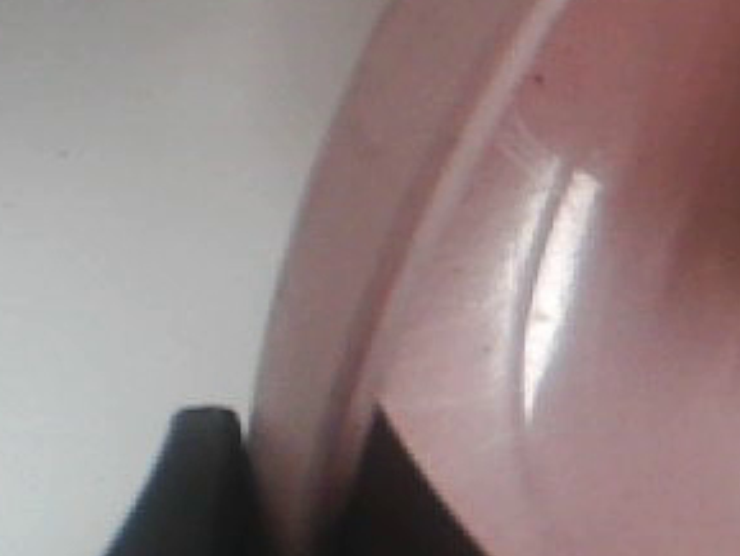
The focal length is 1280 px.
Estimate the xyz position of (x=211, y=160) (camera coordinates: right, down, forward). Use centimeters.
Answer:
(-2.7, -2.0, 21.3)

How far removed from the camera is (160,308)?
223mm

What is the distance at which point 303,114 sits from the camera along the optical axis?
0.717ft

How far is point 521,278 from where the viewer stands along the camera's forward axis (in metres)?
0.12

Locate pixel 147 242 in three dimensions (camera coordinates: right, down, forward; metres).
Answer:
(-0.038, -0.006, 0.215)

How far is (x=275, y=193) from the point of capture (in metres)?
0.22

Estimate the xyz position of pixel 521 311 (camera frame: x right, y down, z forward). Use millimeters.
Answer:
(14, 3, 118)

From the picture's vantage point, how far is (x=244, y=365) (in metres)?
0.24

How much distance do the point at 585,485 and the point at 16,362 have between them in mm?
115

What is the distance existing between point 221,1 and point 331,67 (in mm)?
25

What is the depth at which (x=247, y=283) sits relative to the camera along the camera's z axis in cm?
23.0

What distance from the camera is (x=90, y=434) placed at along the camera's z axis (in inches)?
8.99

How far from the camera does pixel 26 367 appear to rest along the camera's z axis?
215mm

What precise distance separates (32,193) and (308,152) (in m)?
0.05

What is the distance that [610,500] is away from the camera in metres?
0.13

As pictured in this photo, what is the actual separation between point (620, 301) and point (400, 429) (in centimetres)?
2.5
